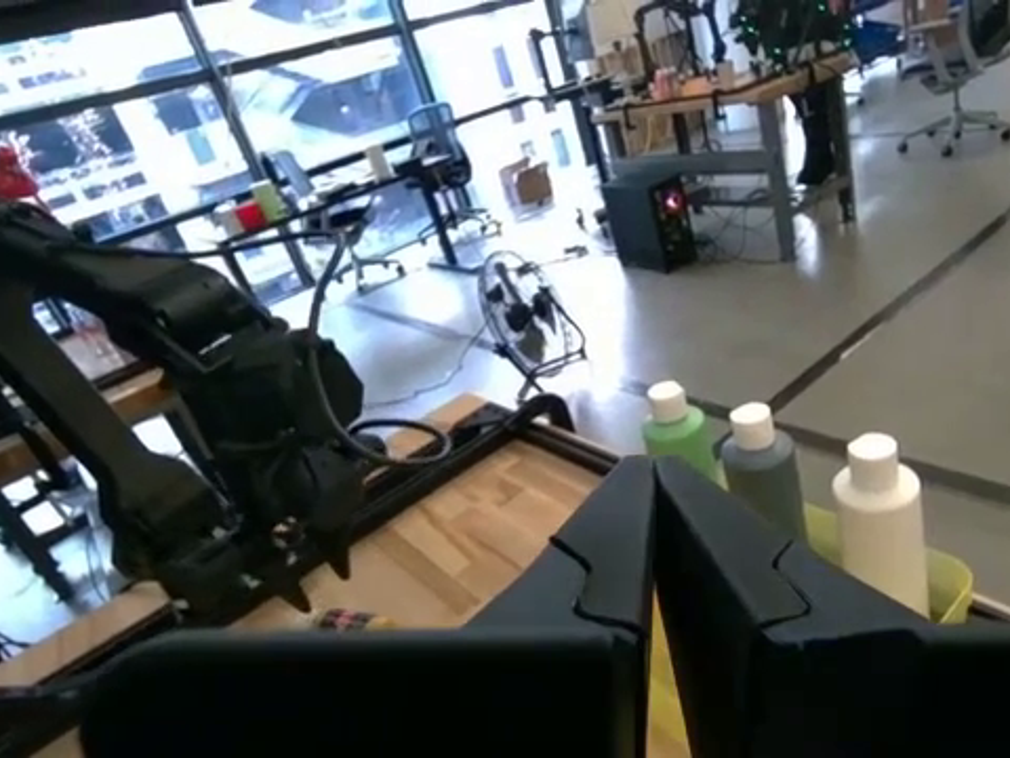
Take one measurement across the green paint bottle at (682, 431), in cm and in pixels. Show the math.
Physical size: about 4.8 cm
Edges: (644, 441), (705, 426)
Apparent size = sqrt((705 - 644)^2 + (441 - 426)^2) = 63 px
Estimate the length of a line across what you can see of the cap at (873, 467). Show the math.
Physical size: about 3.3 cm
Edges: (873, 434), (873, 491)
Apparent size = 491 - 434 = 57 px
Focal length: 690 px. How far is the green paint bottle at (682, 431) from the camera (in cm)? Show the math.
Depth = focal length * physical size / apparent size = 690 * 4.8 / 63 = 52.6 cm
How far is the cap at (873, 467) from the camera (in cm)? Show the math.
Depth = focal length * physical size / apparent size = 690 * 3.3 / 57 = 39.9 cm
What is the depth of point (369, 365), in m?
3.530
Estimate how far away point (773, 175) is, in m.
3.252
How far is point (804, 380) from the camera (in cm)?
239.9
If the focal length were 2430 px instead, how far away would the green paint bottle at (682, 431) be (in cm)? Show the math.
Depth = focal length * physical size / apparent size = 2430 * 4.8 / 63 = 185.1 cm
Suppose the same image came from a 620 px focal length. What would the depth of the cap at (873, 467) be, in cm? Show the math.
Depth = focal length * physical size / apparent size = 620 * 3.3 / 57 = 35.9 cm
